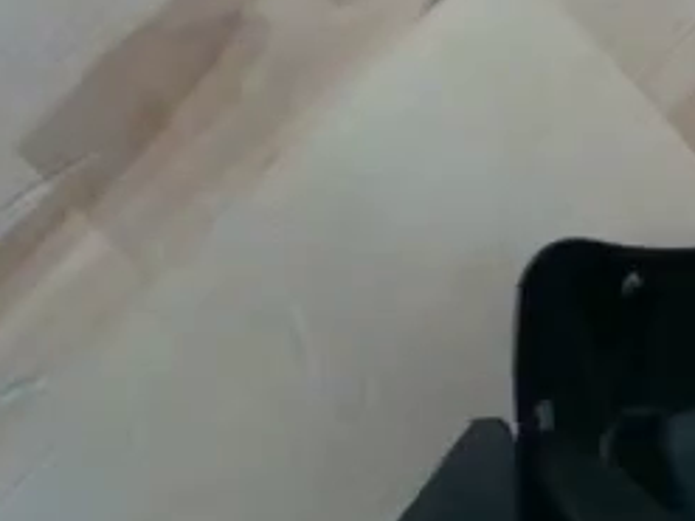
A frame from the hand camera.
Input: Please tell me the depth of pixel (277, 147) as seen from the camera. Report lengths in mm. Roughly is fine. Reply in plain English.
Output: From the lens, pixel (277, 147) is about 118 mm away.
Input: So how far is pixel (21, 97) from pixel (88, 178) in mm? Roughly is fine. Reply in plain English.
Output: Pixel (88, 178) lies at a distance from pixel (21, 97) of about 12 mm.
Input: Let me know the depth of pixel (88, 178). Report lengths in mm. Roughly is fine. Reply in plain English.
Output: From the viewpoint of this photo, pixel (88, 178) is 115 mm away.
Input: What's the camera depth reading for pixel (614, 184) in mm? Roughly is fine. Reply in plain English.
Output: The estimated depth of pixel (614, 184) from the camera is 122 mm.
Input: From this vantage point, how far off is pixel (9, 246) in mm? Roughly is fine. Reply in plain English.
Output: From the lens, pixel (9, 246) is about 114 mm away.
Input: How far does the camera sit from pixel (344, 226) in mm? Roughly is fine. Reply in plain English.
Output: The distance from the camera to pixel (344, 226) is 118 mm.
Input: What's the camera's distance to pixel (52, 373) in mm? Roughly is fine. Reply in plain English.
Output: The camera depth at pixel (52, 373) is 114 mm.
